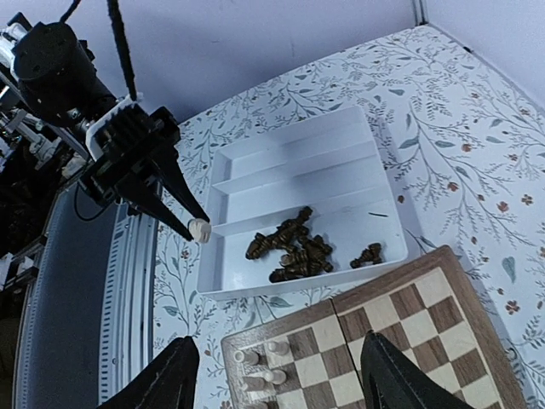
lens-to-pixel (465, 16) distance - 43 cm.
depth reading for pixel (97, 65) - 60 cm.
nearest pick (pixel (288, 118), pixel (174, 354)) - Pixel (174, 354).
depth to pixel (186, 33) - 58 cm.
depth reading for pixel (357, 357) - 25 cm.
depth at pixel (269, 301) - 35 cm.
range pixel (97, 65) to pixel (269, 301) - 70 cm.
